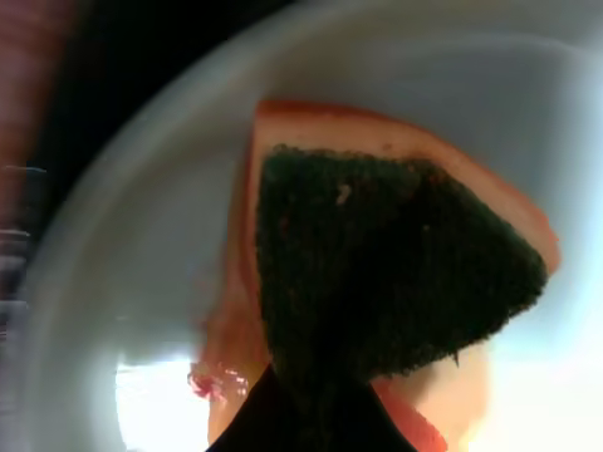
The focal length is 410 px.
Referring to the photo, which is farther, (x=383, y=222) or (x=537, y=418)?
(x=537, y=418)

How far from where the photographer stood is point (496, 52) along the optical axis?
0.09 m

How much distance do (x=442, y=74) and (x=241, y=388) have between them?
0.293 ft

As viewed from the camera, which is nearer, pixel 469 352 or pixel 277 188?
pixel 277 188

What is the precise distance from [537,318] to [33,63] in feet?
0.44

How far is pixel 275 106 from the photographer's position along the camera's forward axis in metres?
0.09

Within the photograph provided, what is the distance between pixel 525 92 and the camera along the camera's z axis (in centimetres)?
9.5

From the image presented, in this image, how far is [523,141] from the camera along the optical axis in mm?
99

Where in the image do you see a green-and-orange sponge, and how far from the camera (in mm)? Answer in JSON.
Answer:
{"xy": [396, 265], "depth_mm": 96}

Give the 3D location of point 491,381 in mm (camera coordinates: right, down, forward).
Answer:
(55, 45, 116)

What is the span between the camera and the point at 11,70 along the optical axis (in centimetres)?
7.7

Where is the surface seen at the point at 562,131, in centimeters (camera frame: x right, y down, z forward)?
(6.5, -2.4, 9.9)

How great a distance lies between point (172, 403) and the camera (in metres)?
0.10

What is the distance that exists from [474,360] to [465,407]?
1.5 cm

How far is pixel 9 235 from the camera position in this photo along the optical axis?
0.09 meters

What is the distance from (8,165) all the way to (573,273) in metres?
0.14

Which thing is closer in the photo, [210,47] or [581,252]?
[210,47]

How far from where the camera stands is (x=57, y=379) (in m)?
0.10
